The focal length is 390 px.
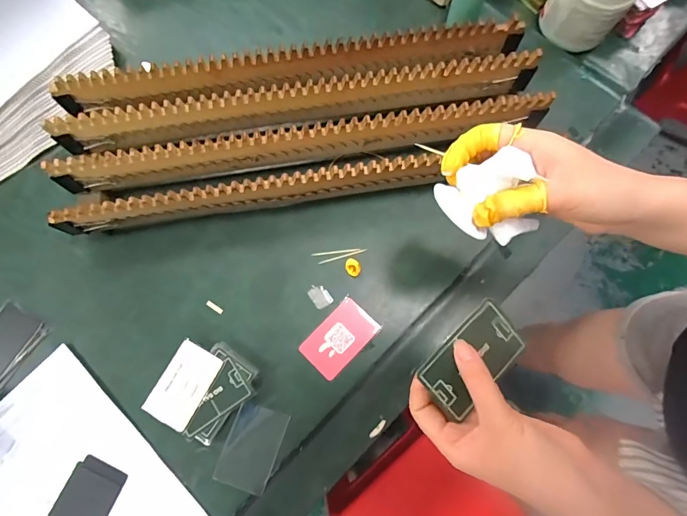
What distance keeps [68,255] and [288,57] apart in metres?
0.363

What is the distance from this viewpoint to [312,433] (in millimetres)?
445

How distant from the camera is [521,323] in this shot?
4.229ft

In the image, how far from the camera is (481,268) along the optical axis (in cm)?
48.3

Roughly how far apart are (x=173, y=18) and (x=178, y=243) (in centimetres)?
33.2

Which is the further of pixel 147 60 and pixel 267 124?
pixel 147 60

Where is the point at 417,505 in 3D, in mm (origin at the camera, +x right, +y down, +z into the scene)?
(133, 441, 704)

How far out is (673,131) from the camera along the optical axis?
4.177 ft

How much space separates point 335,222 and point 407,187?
0.322 feet

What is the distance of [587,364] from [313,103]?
23.95 inches

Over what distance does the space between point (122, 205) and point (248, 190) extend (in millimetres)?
136

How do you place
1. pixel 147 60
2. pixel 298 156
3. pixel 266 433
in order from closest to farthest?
pixel 266 433 < pixel 298 156 < pixel 147 60

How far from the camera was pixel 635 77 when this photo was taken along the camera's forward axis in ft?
1.846

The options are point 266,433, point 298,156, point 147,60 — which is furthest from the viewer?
point 147,60

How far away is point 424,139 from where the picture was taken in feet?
1.598

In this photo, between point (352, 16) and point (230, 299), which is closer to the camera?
point (230, 299)

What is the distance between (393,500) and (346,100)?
0.671m

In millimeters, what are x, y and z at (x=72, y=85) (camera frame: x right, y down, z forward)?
(-319, -203, 464)

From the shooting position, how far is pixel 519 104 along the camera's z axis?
1.470 feet

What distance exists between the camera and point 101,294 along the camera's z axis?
479 millimetres

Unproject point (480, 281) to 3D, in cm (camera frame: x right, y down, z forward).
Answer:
(16.8, 2.9, 48.5)

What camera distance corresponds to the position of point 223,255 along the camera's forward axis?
0.494m

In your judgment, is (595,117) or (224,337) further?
(595,117)
